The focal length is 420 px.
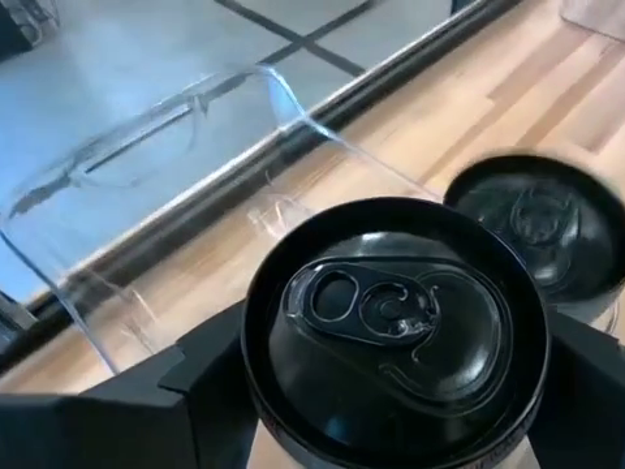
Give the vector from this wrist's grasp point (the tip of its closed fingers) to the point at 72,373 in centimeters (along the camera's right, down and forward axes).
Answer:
(-17.0, 6.7, 16.8)

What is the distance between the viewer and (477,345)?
0.075 meters

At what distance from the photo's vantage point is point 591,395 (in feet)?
0.210

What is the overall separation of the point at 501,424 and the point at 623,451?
18mm

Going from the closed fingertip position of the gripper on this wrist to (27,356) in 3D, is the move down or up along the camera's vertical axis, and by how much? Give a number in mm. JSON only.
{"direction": "down", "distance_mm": 58}

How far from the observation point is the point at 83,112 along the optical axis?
6.629ft

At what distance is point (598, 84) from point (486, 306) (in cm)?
42.5

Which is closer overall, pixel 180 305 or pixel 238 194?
pixel 180 305

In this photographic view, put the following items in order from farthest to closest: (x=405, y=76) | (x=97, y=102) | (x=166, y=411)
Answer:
(x=97, y=102) > (x=405, y=76) > (x=166, y=411)

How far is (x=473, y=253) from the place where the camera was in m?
0.087

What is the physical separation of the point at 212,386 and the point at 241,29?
2639mm

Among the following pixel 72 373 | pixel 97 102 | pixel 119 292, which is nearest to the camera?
pixel 72 373

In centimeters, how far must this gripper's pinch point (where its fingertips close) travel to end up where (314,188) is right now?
24.3

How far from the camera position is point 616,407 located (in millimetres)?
59

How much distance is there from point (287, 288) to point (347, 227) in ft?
0.064

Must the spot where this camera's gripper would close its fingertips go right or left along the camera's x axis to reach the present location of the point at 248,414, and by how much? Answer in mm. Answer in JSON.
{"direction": "left", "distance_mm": 33}

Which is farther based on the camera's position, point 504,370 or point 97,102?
point 97,102

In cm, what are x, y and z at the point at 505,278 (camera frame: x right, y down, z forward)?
(4.0, 0.9, 8.3)

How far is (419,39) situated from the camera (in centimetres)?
43.1

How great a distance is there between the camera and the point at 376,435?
71 mm

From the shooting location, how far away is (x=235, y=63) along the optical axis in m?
2.214

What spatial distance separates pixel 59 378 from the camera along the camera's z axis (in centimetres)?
27.5

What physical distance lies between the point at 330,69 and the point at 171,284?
199.8cm

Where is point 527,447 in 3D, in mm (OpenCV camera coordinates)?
(117, 116, 216)

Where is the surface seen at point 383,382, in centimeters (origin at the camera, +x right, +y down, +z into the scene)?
(1.3, 2.6, 7.4)

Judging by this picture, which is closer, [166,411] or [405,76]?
[166,411]

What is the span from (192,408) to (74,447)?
0.023m
